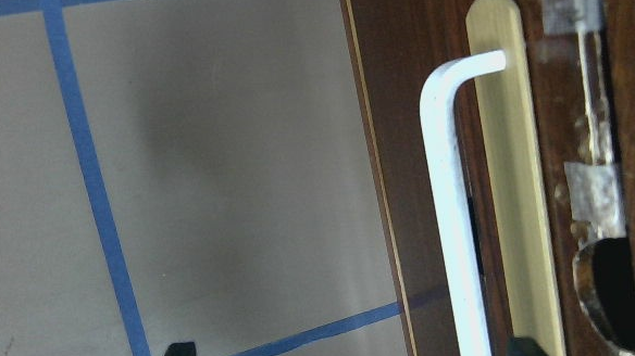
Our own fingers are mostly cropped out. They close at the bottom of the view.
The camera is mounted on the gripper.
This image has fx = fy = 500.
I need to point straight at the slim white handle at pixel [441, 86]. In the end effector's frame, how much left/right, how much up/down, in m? right: 0.035; up: 0.085
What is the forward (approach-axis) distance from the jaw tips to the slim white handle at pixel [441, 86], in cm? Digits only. 2.9
